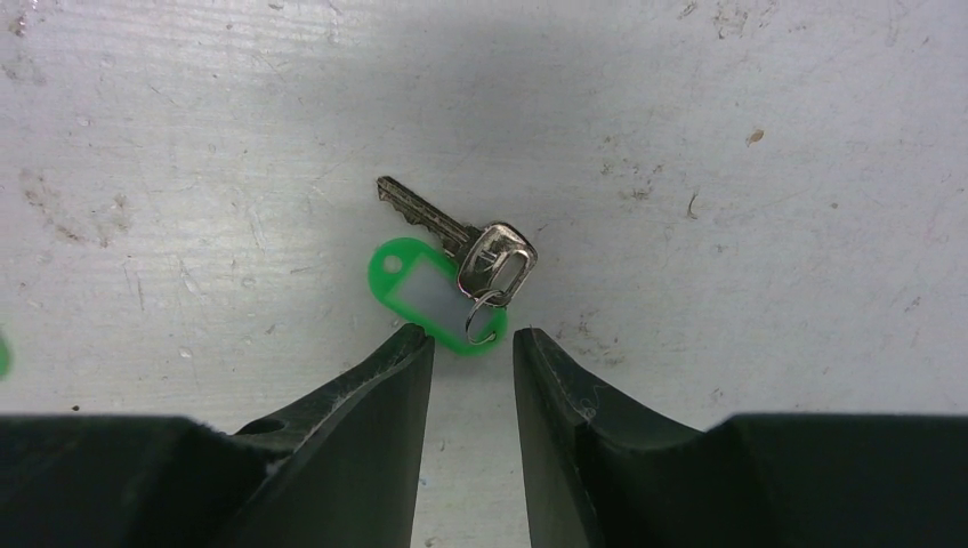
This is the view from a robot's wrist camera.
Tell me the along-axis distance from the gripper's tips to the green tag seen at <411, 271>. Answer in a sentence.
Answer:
Projected onto the approach axis, the distance from the fingertips to the green tag seen at <411, 271> comes to 1.5 centimetres.
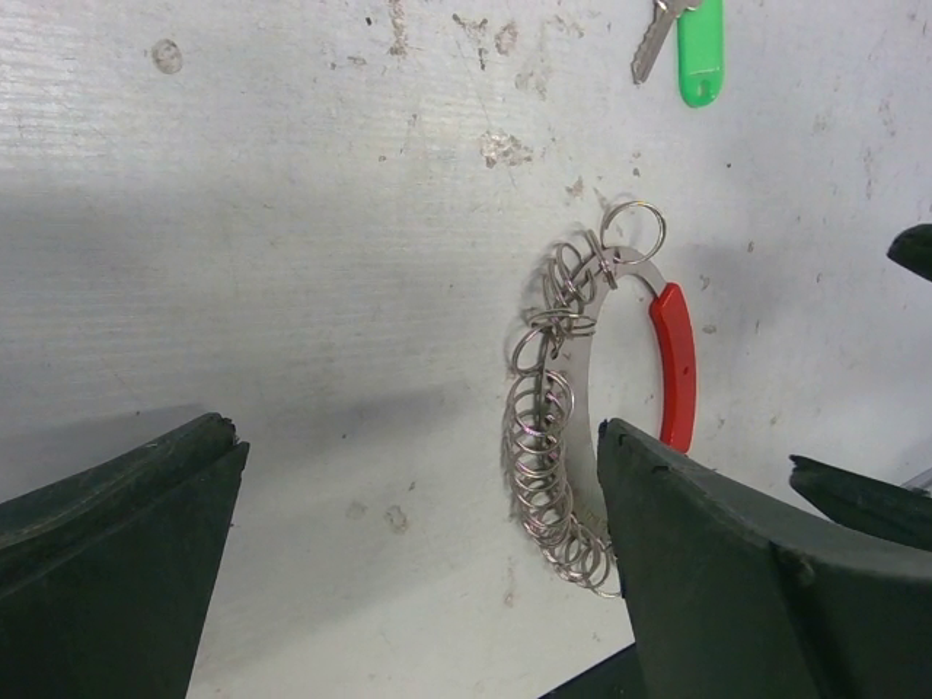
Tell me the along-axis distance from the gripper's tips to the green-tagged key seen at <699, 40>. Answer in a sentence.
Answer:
Projected onto the approach axis, the distance from the fingertips to the green-tagged key seen at <699, 40> comes to 16.2 centimetres.
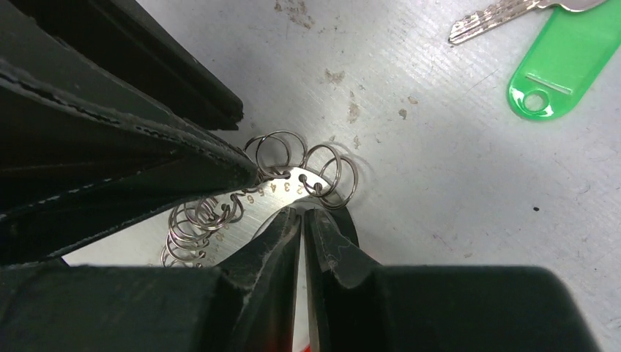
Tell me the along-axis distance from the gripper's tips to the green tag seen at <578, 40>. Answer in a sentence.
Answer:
Projected onto the approach axis, the distance from the fingertips to the green tag seen at <578, 40> comes to 1.9 centimetres.
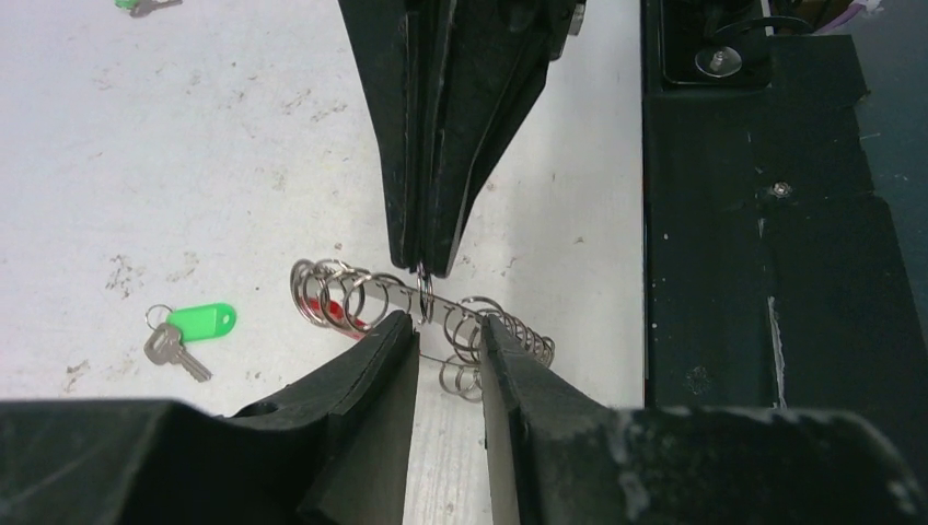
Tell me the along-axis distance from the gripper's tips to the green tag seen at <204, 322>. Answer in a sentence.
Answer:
Projected onto the approach axis, the distance from the fingertips to the green tag seen at <204, 322> comes to 8.1 centimetres.
